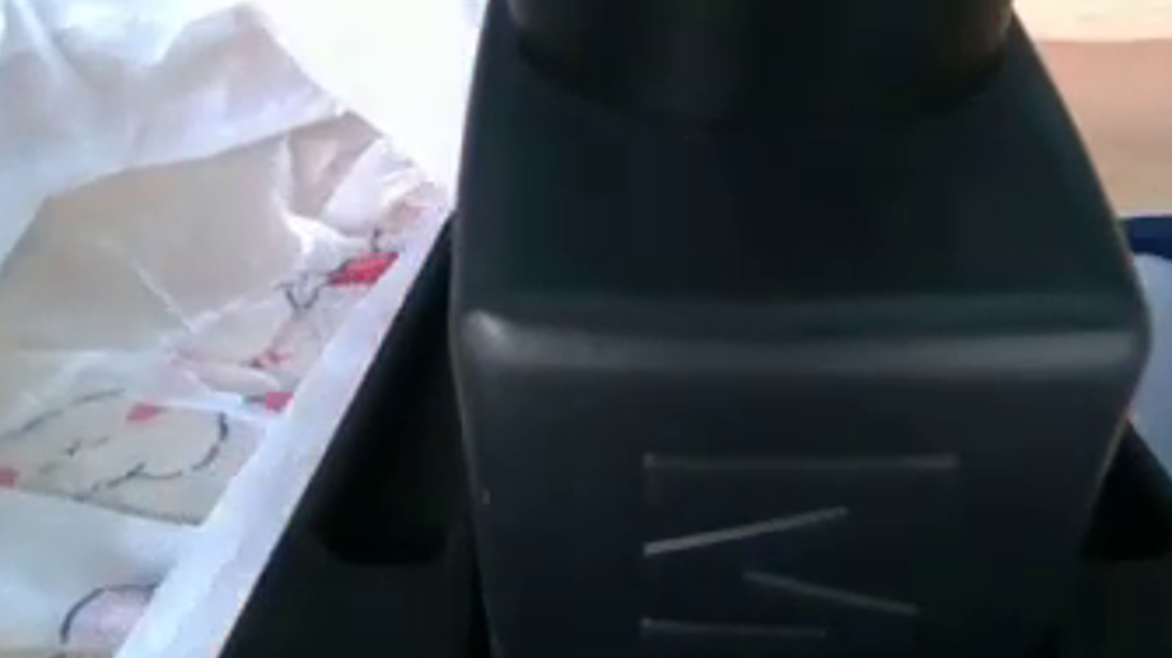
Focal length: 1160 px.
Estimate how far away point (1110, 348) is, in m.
0.06
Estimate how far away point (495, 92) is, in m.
0.07
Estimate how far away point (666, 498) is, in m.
0.06
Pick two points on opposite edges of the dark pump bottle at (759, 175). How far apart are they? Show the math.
Actual size ~ 3.5 cm
Edges: (463, 175), (1093, 175)
Size in pixels = 1093 - 463 = 630 px
